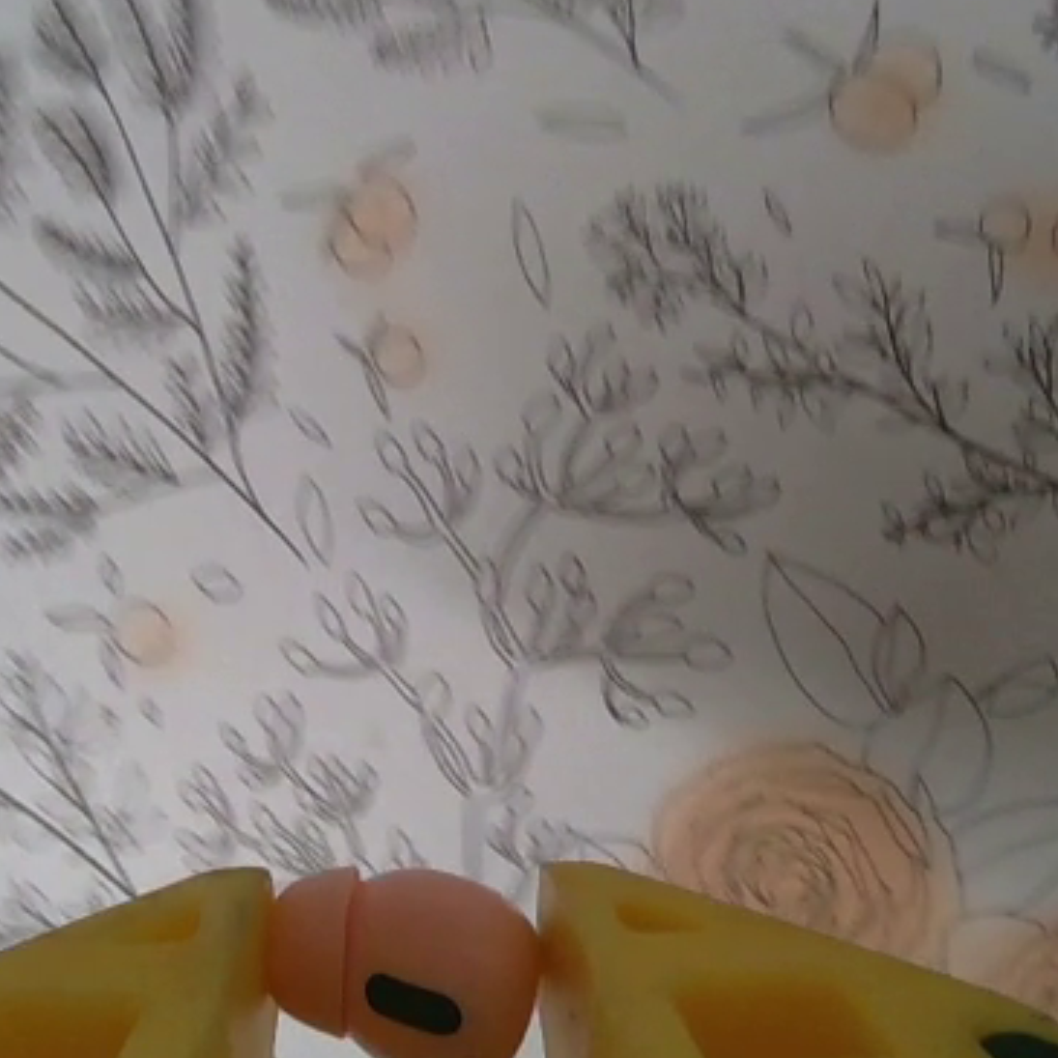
1. How wide does the earbud seen at column 407, row 963 measure?
2.1cm
2. Report the depth value at the earbud seen at column 407, row 963.
8.6cm
